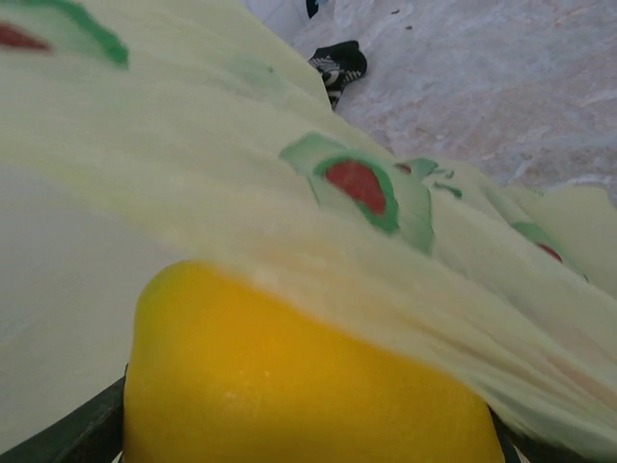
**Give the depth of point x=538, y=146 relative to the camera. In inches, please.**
It's 12.5 inches away.

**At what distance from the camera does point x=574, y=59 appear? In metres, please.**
Depth: 0.345 metres.

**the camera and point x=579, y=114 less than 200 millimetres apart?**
nope

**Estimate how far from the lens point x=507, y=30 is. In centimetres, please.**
40.3 centimetres, roughly.

